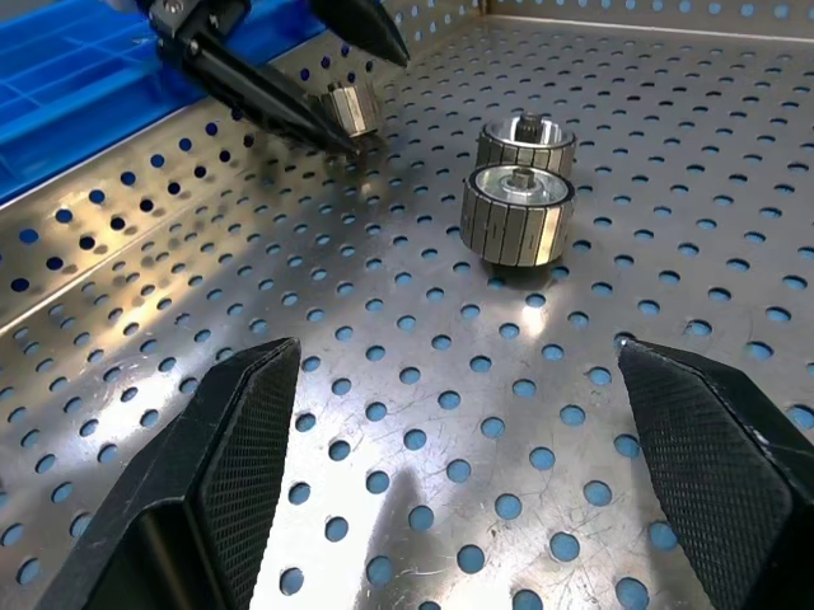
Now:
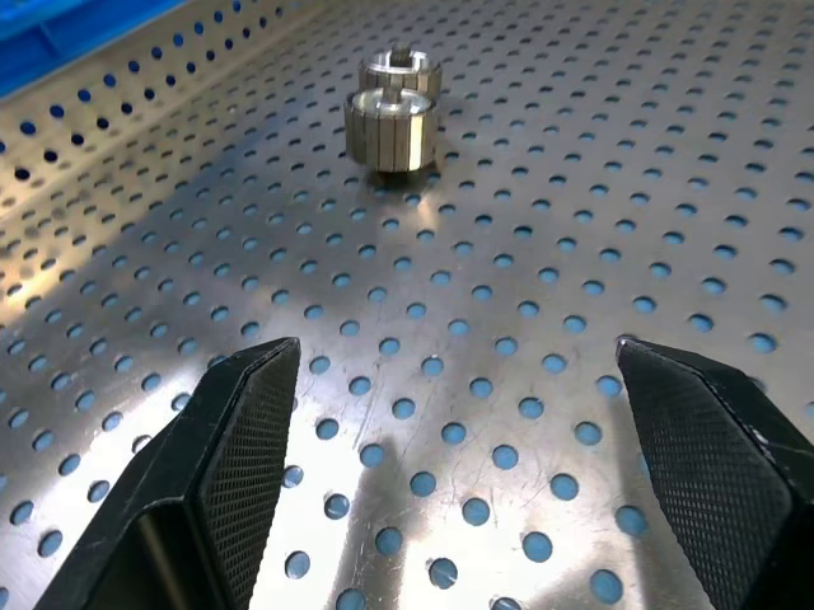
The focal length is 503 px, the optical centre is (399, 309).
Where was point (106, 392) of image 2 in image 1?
hidden
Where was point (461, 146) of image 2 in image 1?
[592, 234]
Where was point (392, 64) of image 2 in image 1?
[519, 136]
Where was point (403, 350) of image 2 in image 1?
[527, 511]
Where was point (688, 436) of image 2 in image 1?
on the gripper
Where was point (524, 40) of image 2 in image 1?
[663, 101]
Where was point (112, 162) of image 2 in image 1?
[206, 212]
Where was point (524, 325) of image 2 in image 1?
hidden
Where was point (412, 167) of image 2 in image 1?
[539, 262]
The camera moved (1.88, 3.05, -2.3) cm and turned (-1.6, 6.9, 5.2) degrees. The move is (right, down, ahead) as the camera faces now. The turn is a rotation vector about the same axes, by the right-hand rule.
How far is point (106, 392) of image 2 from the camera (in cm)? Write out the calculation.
Match in image 1: hidden, so can't triangulate
Depth by eye: about 15.3 cm
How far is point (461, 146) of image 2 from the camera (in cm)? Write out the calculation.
Match in image 1: (592, 234)
Lens distortion: small
With the camera's turn undone = (592, 234) rotated by (1.6, -6.9, -5.2) degrees = (518, 209)
Shift in y = 209 - 146 = 63 px
Pixels from centre = 209 - 309 = -100 px
Depth = (focal length * move down - pixels from centre * move ahead) / shift = (503 * 3.05 - (-100) * (-2.3)) / 63 = (1534.15 - 230) / 63 = 1304.15 / 63 = 20.7 cm
